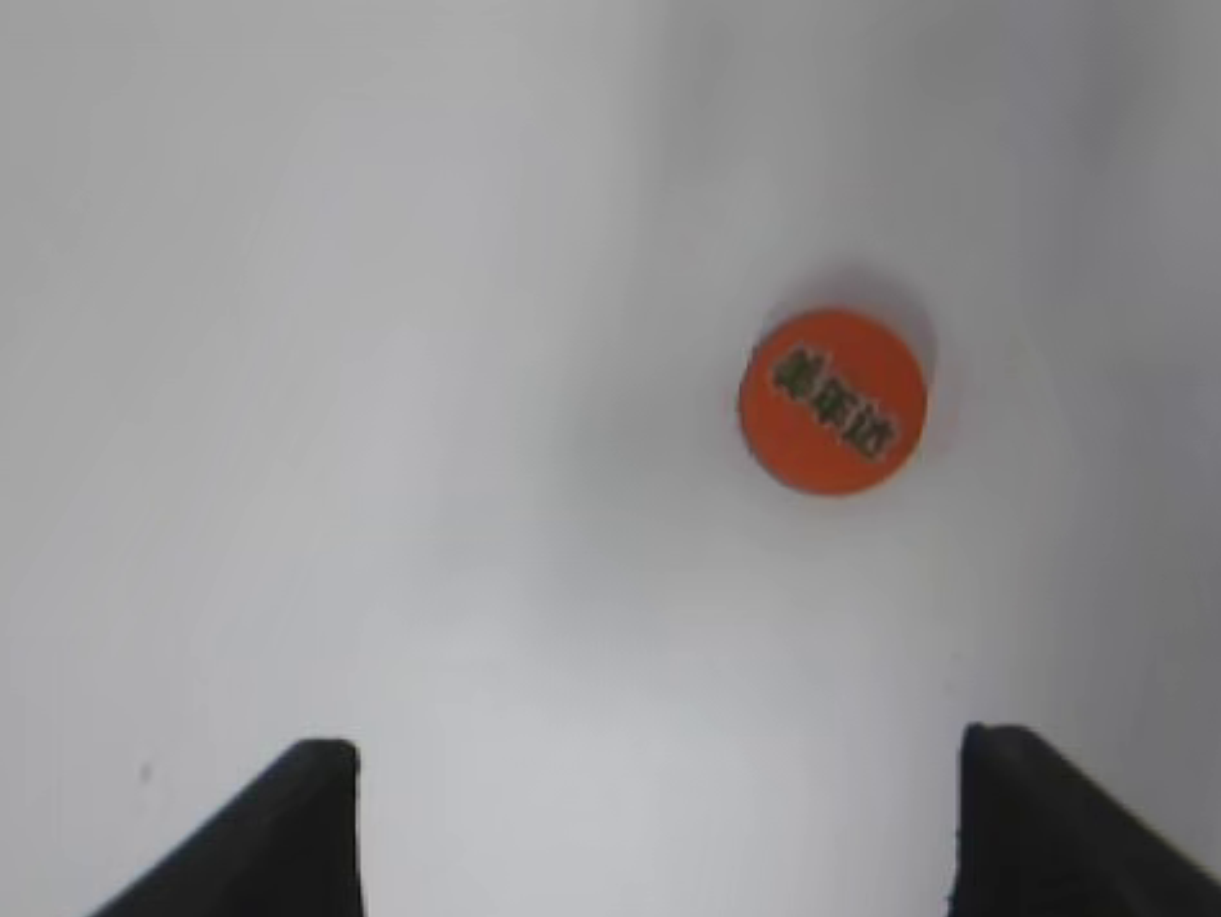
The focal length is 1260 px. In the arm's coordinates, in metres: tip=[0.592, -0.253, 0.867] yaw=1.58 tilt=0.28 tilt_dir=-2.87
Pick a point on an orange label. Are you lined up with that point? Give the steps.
Orange label: at (833, 397)
Where the gripper would land: (693, 643)
Offset right in the image: about 0.020 m
Offset up in the image: about 0.041 m
Image right, in the arm's axes = (cos(yaw), sin(yaw)) = (cos(1.58), sin(1.58)) = (-0.009, 1.000)
Image up, in the arm's axes = (-sin(yaw), cos(yaw)) = (-1.000, -0.009)
Move = offset right * image right + offset up * image up = 0.020 * (-0.009, 1.000) + 0.041 * (-1.000, -0.009) = (-0.041, 0.020) m
Goal = tip + move = (0.592, -0.253) + (-0.041, 0.020) = (0.551, -0.233) m
Distance to move = sqrt((-0.041)^2 + 0.020^2) = 0.046 m
Lined up (within 0.02 m)? 0.046 >= 0.02, so no
